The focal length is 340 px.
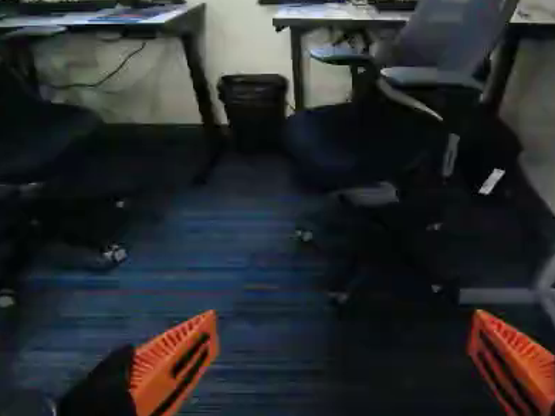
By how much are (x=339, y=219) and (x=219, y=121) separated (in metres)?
1.161

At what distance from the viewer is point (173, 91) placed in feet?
7.437

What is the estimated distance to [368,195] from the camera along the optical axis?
3.424ft

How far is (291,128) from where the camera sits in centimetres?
110.8

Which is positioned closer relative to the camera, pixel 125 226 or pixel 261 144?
pixel 125 226

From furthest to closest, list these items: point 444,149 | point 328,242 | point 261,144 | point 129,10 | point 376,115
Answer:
point 261,144
point 129,10
point 328,242
point 376,115
point 444,149

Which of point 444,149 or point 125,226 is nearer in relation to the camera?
point 444,149

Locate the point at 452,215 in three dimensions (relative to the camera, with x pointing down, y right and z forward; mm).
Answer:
(29, 833, 1509)

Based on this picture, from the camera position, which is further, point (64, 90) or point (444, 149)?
point (64, 90)

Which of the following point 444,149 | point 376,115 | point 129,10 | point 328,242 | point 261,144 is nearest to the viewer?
point 444,149

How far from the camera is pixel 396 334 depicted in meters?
1.036

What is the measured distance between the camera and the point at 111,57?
2204 mm

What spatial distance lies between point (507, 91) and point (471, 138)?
0.350 metres

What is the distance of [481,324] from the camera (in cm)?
13.0

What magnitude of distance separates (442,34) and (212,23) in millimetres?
1445

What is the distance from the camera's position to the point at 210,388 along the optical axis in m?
0.982

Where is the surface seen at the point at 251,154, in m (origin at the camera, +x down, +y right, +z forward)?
(-0.322, -0.145, 2.159)

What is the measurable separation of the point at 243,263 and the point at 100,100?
1621 mm

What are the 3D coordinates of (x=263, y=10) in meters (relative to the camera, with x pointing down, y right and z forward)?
(-1.023, -0.060, 1.908)

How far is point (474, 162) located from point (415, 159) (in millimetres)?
1040

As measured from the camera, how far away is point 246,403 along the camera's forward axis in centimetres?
92.9

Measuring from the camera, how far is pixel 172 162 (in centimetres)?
214.3

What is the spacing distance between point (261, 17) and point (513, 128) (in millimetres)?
1465
